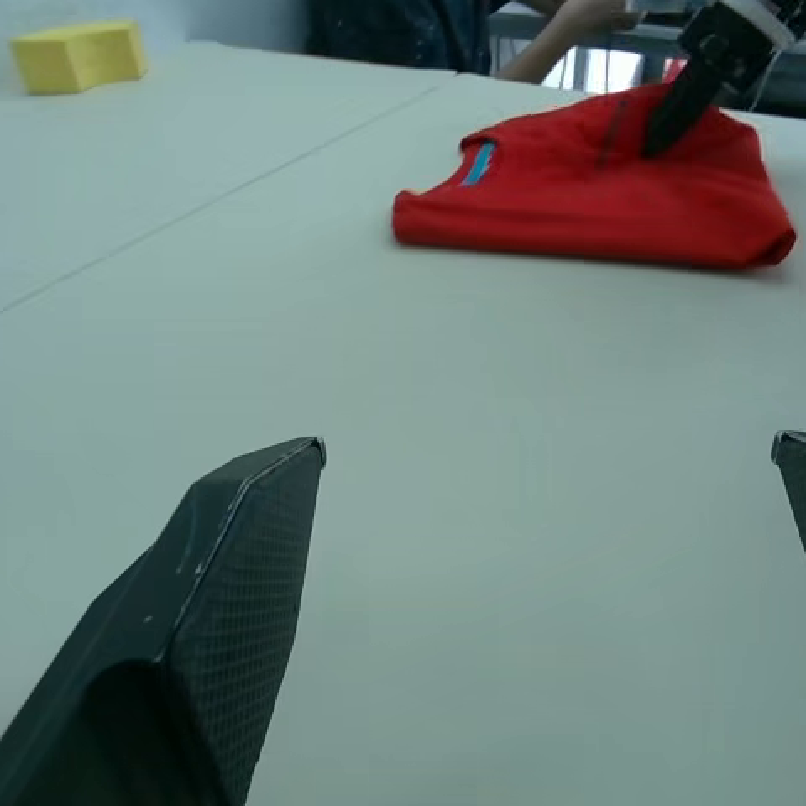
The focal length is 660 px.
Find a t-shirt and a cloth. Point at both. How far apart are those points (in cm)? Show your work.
T-shirt: pixel (440, 34), depth ≈ 98.1 cm
Cloth: pixel (553, 183), depth ≈ 42.3 cm
Difference across the image ≈ 42.2 cm
Depth difference = 98.1 − 42.3 = 55.8 cm
Distance = √(difference across the image² + depth difference²) = √(42.2² + 55.8²) = 70.0 cm
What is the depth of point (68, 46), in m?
0.624
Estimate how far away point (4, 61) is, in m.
0.613
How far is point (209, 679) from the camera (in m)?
0.061
